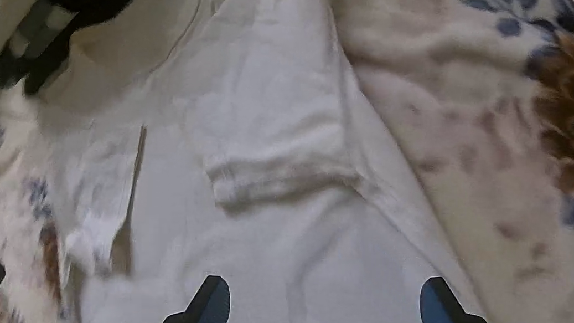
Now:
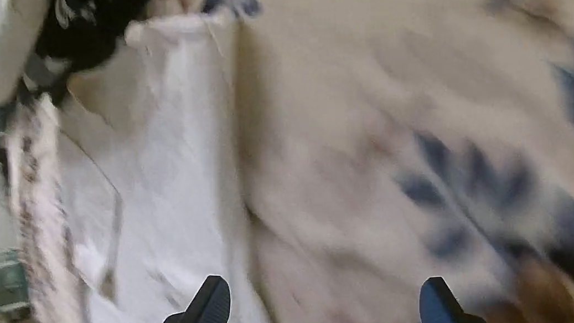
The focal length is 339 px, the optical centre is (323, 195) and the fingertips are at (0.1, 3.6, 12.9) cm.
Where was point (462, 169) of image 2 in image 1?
out of view
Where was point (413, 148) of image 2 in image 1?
out of view
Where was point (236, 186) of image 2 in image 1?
[335, 37]
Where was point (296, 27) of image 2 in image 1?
out of view
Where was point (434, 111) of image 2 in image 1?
out of view
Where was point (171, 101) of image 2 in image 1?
out of view
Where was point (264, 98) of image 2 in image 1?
out of view
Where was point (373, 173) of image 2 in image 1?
out of view
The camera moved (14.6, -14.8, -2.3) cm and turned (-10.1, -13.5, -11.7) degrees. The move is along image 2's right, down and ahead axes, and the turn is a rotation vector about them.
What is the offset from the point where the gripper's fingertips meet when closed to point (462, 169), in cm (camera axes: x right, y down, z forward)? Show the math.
Same point in image 1: out of view, so can't triangulate
Depth by eye ≈ 16.2 cm
Right of the camera ≈ 7.1 cm
Down from the camera ≈ -1.3 cm
Offset = (right, down, depth) − fingertips = (7.1, -1.3, 16.2) − (0.1, 3.6, 12.9) = (7.0, -4.9, 3.3) cm
Between the fingers? no
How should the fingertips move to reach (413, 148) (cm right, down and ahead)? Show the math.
Same point in image 1: out of view, so can't triangulate
Depth by eye ≈ 17.3 cm
Right of the camera = (x − centre x) × depth / focal length = (413 − 323) × 17.3 / 339 = 4.6 cm
Down from the camera = (y − centre y) × depth / focal length = (148 − 195) × 17.3 / 339 = -2.4 cm
Offset = (right, down, depth) − fingertips = (4.6, -2.4, 17.3) − (0.1, 3.6, 12.9) = (4.5, -6.0, 4.4) cm
Between the fingers? no
